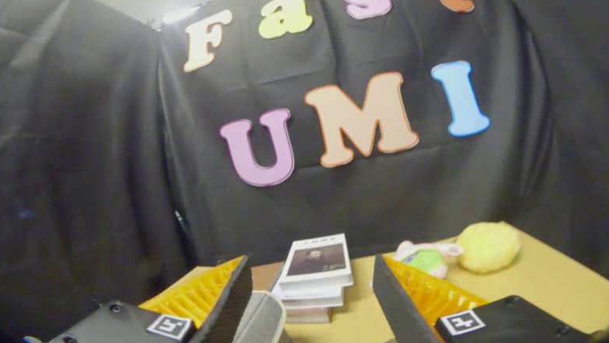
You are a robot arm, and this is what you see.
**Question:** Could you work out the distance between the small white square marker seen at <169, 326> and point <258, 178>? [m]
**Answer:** 1.001

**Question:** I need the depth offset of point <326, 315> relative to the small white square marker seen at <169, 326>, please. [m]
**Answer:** 0.406

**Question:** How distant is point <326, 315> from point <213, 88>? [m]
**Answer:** 1.083

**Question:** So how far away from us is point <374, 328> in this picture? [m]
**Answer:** 0.425

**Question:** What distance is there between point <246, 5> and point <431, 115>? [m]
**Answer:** 1.021

